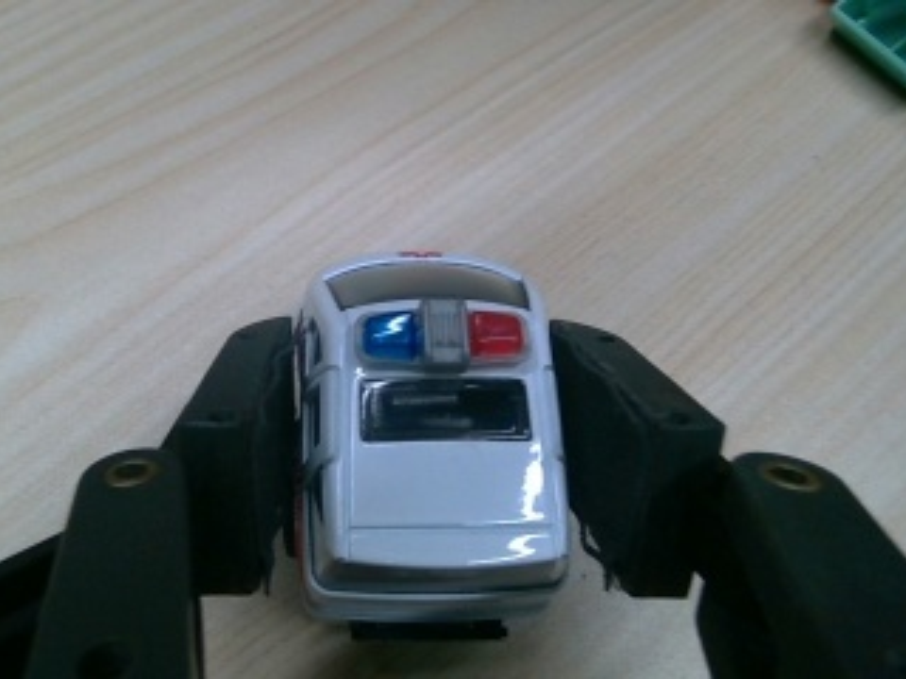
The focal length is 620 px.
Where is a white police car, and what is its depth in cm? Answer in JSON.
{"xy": [431, 485], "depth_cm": 7.6}
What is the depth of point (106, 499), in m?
0.064
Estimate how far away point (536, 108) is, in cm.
14.5
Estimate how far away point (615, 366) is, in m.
0.082
